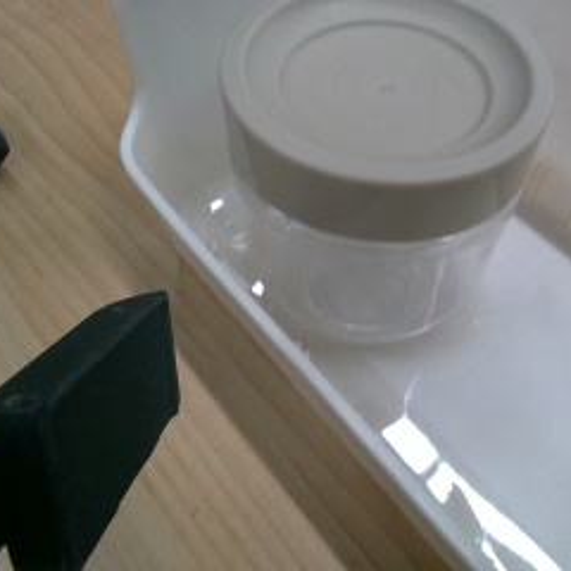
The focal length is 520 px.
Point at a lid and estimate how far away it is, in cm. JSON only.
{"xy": [388, 93], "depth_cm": 12.4}
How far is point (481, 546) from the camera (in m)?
0.149
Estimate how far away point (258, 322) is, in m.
0.127
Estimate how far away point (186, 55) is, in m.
0.163
